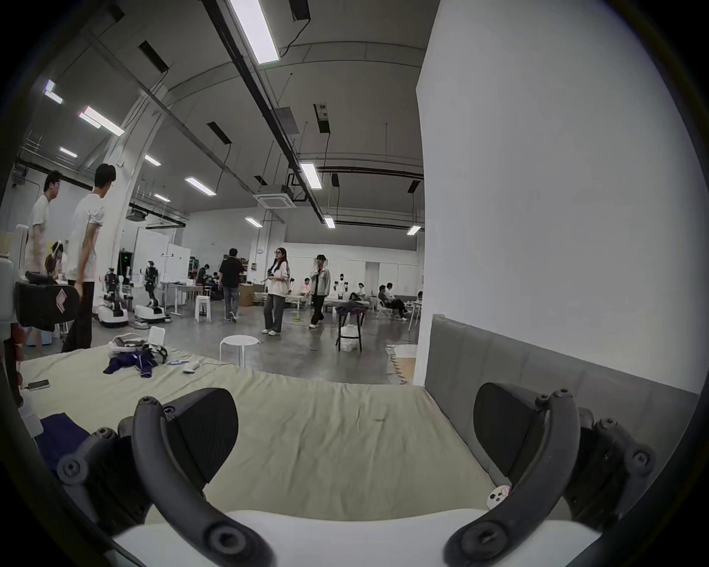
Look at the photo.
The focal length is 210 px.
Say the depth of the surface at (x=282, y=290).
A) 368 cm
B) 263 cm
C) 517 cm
A
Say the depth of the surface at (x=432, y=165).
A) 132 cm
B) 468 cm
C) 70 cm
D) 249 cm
A
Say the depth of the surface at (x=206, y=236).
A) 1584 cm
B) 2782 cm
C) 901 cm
C
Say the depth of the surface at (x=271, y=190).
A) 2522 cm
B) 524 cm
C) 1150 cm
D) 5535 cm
B
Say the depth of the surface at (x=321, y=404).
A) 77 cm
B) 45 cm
A
